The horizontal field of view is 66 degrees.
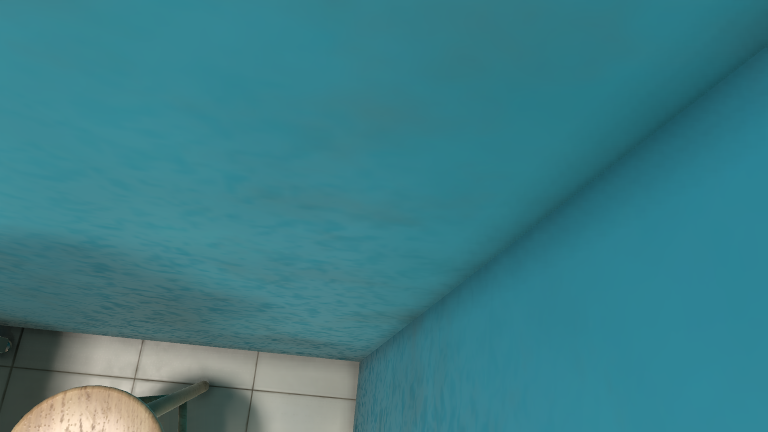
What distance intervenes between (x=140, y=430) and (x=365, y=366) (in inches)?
22.11

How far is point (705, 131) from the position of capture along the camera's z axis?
0.281 metres

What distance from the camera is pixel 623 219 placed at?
0.344 meters

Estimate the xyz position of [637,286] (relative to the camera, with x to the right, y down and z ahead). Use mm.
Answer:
(136, 38, 321)

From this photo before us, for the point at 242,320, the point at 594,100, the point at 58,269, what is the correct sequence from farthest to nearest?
the point at 242,320 → the point at 58,269 → the point at 594,100

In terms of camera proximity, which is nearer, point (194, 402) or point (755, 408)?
point (755, 408)

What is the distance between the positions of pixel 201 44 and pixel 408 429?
71.6 cm

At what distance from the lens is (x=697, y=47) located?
25.3 cm

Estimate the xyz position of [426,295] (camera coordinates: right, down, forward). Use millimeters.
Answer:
(54, 101, 761)

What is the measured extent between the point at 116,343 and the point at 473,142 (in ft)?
4.829

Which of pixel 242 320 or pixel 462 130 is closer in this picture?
pixel 462 130

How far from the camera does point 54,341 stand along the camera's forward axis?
1.539 meters

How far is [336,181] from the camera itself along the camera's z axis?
16.82 inches

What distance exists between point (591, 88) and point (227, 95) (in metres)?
0.189

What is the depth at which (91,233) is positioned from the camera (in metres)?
0.617

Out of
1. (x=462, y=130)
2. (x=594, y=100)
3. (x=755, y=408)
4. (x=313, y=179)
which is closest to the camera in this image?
(x=755, y=408)

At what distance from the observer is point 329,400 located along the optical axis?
5.235 feet

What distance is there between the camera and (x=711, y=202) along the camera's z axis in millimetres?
270

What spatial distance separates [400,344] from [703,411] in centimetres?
79.3

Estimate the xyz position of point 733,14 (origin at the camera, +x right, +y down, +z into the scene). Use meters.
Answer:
(0.136, -0.078, 0.232)

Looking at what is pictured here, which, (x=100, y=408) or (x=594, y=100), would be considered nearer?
(x=594, y=100)

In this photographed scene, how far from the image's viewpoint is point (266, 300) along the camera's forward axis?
2.916 ft

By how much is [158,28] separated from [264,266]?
44.1cm
